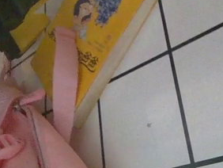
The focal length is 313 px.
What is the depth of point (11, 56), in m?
0.385
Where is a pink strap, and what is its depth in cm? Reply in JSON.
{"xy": [64, 79], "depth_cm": 33.2}
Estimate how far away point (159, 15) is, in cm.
30.5
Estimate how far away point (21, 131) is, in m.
0.327
